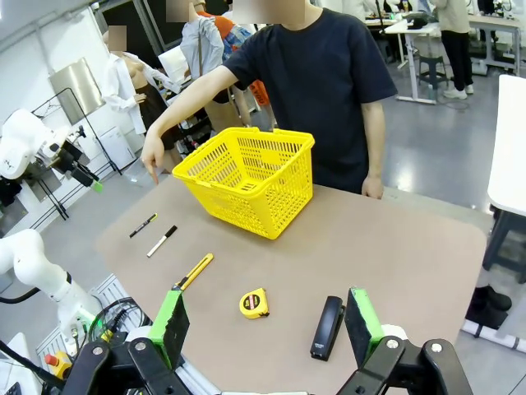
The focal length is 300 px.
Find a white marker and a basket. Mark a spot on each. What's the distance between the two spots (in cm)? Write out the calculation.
White marker: pixel (174, 228), depth ≈ 93.6 cm
Basket: pixel (249, 176), depth ≈ 99.7 cm
Difference in the image plane ≈ 29.5 cm
Depth difference = 99.7 − 93.6 = 6.1 cm
Straight-line distance = √(difference in the image plane² + depth difference²) = √(29.5² + 6.1²) = 30.1 cm
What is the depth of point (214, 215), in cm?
89.2
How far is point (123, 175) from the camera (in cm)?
373.6
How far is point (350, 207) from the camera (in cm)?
76.5
